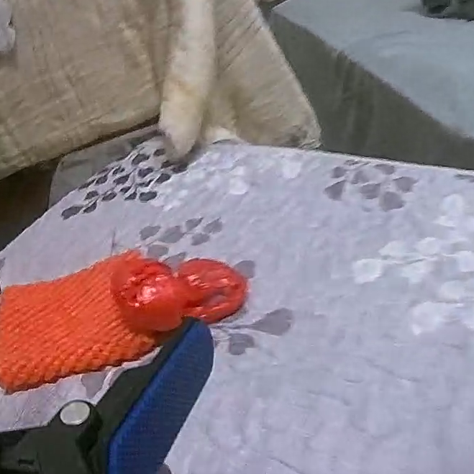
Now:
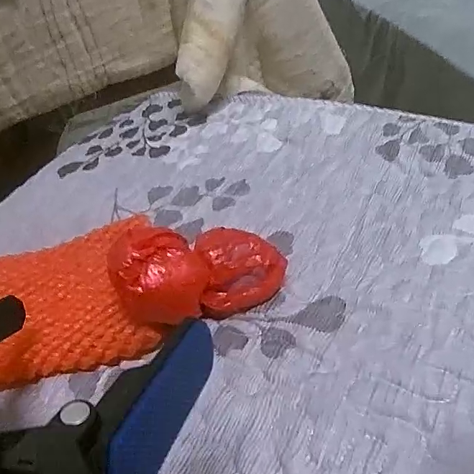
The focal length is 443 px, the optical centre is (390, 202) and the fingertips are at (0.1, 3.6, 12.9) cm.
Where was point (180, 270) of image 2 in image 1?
[166, 290]
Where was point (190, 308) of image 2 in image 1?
[174, 319]
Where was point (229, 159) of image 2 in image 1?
[206, 201]
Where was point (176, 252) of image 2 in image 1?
[163, 276]
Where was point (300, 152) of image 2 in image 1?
[264, 194]
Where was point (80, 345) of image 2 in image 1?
[91, 350]
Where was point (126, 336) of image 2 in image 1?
[126, 342]
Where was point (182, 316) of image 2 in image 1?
[170, 325]
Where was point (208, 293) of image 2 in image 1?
[188, 308]
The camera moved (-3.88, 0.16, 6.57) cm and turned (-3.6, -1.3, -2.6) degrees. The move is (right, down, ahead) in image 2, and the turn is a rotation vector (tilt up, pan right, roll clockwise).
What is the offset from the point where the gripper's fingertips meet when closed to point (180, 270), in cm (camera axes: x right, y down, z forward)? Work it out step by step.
Same point in image 1: (166, 290)
Lens distortion: too large to triangulate
Depth ≈ 19.2 cm
Right of the camera ≈ -10.0 cm
Down from the camera ≈ 3.3 cm
Offset = (right, down, depth) − fingertips = (-10.0, 3.3, 19.2) − (0.1, 3.6, 12.9) = (-10.1, -0.3, 6.3) cm
Is that point where the fingertips would close? no
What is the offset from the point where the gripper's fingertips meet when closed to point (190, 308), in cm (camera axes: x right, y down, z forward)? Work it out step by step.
Same point in image 1: (174, 319)
Lens distortion: too large to triangulate
Depth ≈ 19.4 cm
Right of the camera ≈ -9.7 cm
Down from the camera ≈ 5.1 cm
Offset = (right, down, depth) − fingertips = (-9.7, 5.1, 19.4) − (0.1, 3.6, 12.9) = (-9.8, 1.5, 6.5) cm
Is that point where the fingertips would close? no
